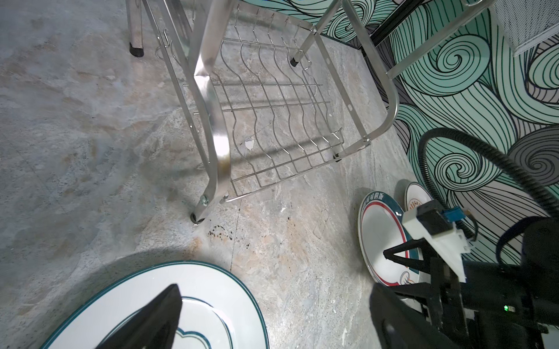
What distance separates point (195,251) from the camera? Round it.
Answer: 23 cm
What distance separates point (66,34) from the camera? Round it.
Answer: 23 cm
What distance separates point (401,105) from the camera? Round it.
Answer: 69 cm
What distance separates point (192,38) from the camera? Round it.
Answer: 11 cm
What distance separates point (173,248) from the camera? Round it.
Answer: 22 cm
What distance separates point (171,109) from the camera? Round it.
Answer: 27 cm
